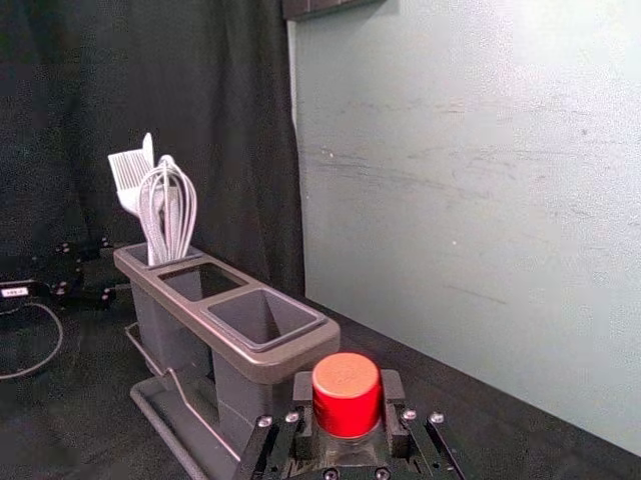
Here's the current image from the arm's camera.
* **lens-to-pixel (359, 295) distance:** 93.4 centimeters
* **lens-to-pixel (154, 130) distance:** 83.1 centimeters
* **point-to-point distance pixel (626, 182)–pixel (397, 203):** 37.4 centimeters
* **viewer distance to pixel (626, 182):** 52.2 centimeters
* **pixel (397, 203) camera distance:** 79.6 centimeters
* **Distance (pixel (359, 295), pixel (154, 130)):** 58.2 centimeters
